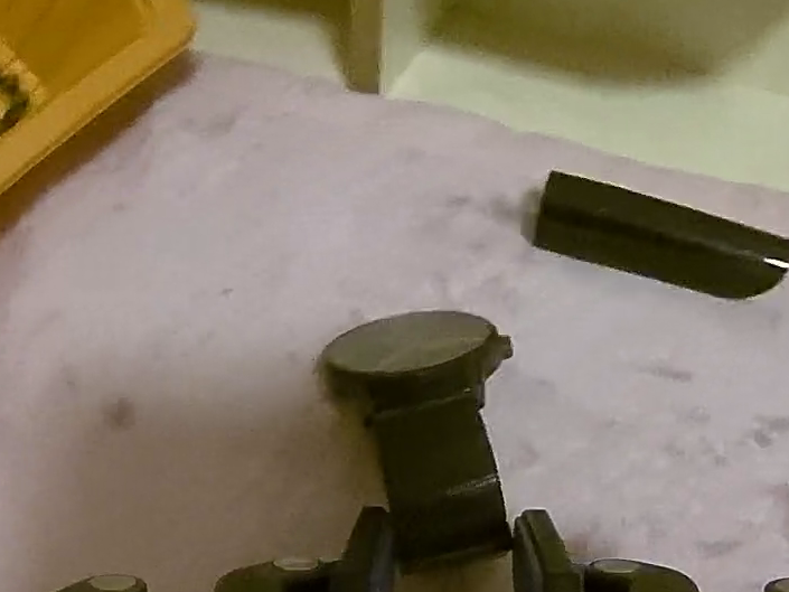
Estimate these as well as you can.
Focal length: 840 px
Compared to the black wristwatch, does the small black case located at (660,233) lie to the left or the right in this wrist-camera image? Right.
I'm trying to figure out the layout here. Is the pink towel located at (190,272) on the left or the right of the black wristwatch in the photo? Left.
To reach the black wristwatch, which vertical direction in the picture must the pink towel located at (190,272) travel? Down.
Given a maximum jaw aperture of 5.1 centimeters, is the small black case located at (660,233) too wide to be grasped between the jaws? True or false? False.
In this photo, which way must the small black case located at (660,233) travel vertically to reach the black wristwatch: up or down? Down.
